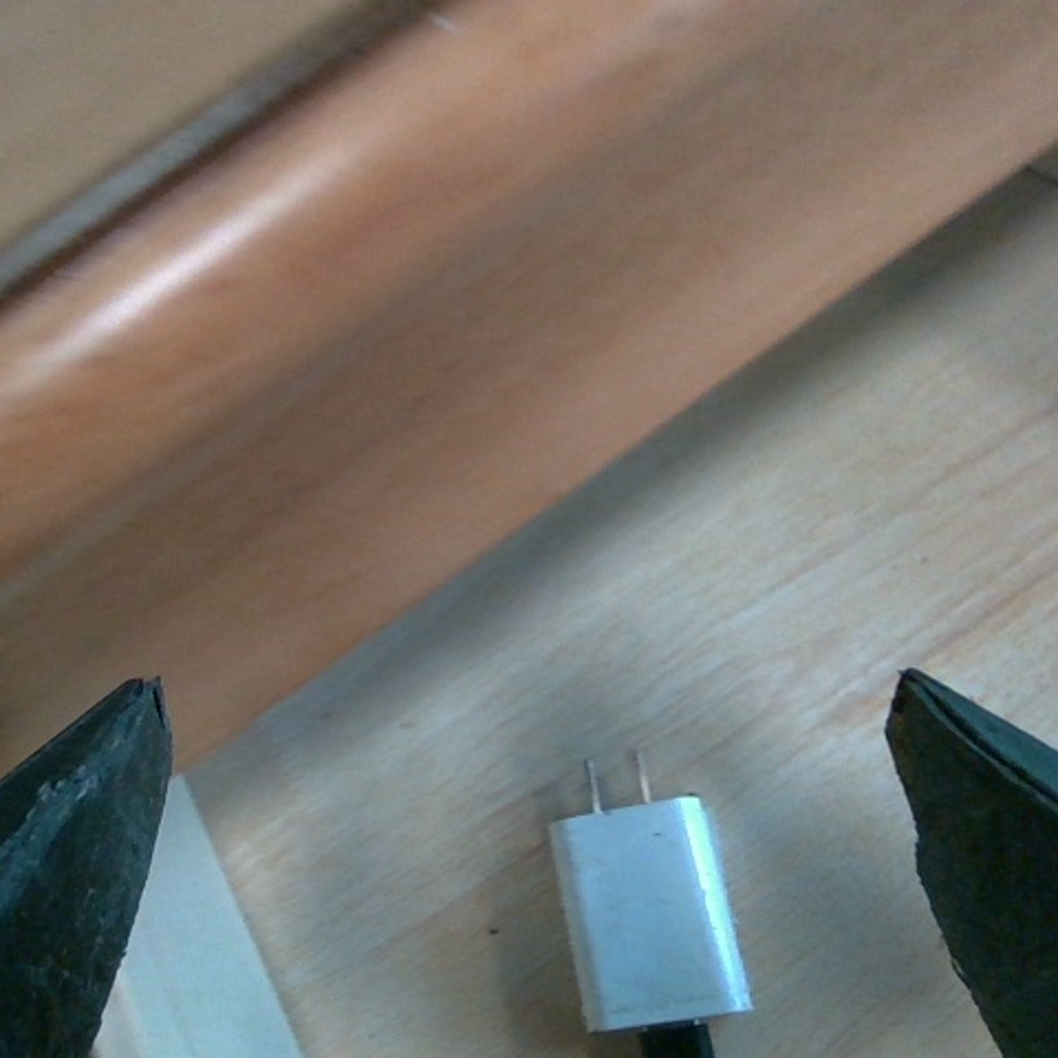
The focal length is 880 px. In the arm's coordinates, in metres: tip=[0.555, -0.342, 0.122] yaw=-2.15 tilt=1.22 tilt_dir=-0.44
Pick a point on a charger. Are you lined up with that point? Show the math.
Charger: pixel (649, 915)
Where the gripper would land, going straight down: (652, 979)
Offset right in the picture ~ 0.002 m
Offset up in the picture ~ 0.013 m
Picture right, in the arm's axes = (cos(yaw), sin(yaw)) = (cos(-2.15), sin(-2.15)) = (-0.547, -0.837)
Picture up, in the arm's axes = (-sin(yaw), cos(yaw)) = (0.837, -0.547)
Move = offset right * picture right + offset up * picture up = 0.002 * (-0.547, -0.837) + 0.013 * (0.837, -0.547) = (0.010, -0.009) m
Goal = tip + move = (0.555, -0.342) + (0.010, -0.009) = (0.565, -0.351) m
Length of the move = sqrt(0.010**2 + (-0.009)**2) = 0.013 m
Lined up (within 0.02 m)? 0.013 < 0.02, so yes
